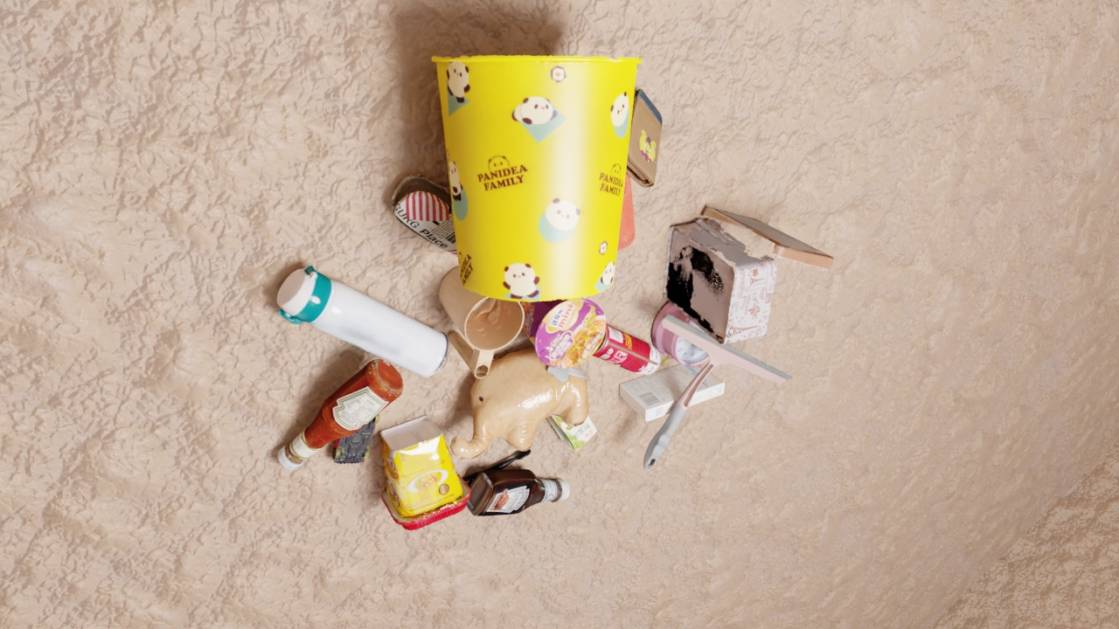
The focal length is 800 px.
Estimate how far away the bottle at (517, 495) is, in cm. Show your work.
Edge pixels: (470, 493), (569, 489)
Physical size ≈ 15.9 cm
Size in the image = √((569 − 470)² + (493 − 489)²) = 99 px
Depth = focal length × physical size ÷ size in the image = 800 × 15.9 ÷ 99 = 128.5 cm
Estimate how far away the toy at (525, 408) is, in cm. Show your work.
Edge pixels: (450, 445), (585, 379)
Physical size ≈ 22.0 cm
Size in the image = √((585 − 450)² + (445 − 379)²) = 150 px
Depth = focal length × physical size ÷ size in the image = 800 × 22.0 ÷ 150 = 117.3 cm
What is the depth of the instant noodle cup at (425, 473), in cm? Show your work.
Edge pixels: (393, 426), (438, 520)
Physical size ≈ 15.0 cm
Size in the image = √((438 − 393)² + (520 − 426)²) = 104 px
Depth = focal length × physical size ÷ size in the image = 800 × 15.0 ÷ 104 = 115.4 cm
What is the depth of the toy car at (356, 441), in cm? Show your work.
Edge pixels: (378, 414), (334, 462)
Physical size ≈ 8.9 cm
Size in the image = √((378 − 334)² + (462 − 414)²) = 65 px
Depth = focal length × physical size ÷ size in the image = 800 × 8.9 ÷ 65 = 109.5 cm
